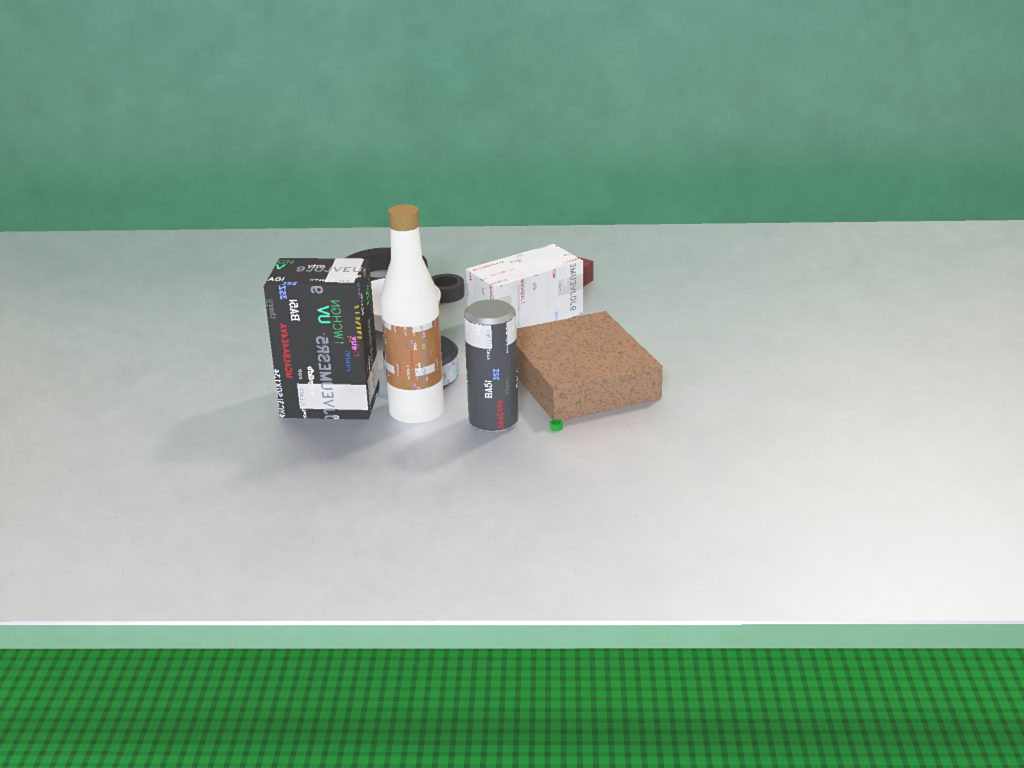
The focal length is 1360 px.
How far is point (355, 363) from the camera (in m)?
1.422
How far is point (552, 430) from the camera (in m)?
1.426
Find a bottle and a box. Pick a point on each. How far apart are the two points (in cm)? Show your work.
Bottle: at (411, 325), depth ~ 139.1 cm
Box: at (323, 337), depth ~ 141.0 cm
Gap in the image plane ~ 9.4 cm
Depth gap = 141.0 - 139.1 = 1.9 cm
Distance = sqrt(gap in the image plane**2 + depth gap**2) = sqrt(9.4**2 + 1.9**2) = 9.6 cm
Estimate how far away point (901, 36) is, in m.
1.934
